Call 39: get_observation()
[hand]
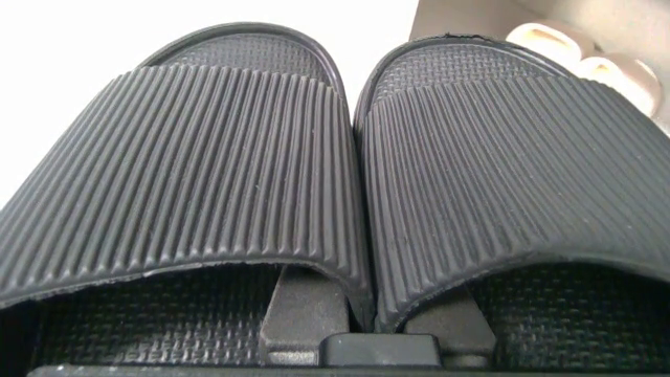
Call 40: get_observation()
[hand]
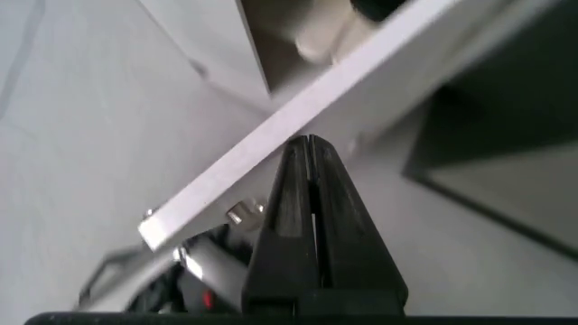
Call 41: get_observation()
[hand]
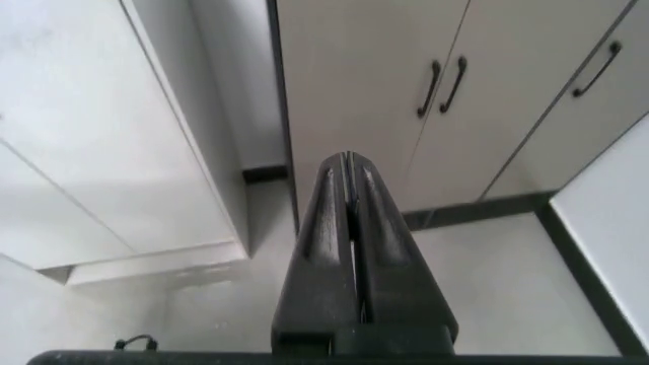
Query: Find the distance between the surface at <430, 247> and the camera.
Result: 42.8 inches
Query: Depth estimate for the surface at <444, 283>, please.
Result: 40.3 inches
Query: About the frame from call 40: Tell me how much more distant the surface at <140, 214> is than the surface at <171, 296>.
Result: 9.2 inches
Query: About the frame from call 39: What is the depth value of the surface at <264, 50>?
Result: 5.5 inches
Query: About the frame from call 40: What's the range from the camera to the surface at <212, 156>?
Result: 37.2 inches
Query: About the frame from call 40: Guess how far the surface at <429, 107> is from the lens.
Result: 36.7 inches
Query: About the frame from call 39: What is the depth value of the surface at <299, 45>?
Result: 5.7 inches
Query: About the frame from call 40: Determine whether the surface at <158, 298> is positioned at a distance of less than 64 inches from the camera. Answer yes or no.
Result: yes
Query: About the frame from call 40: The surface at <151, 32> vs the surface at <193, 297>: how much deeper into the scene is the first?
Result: 11.1 inches
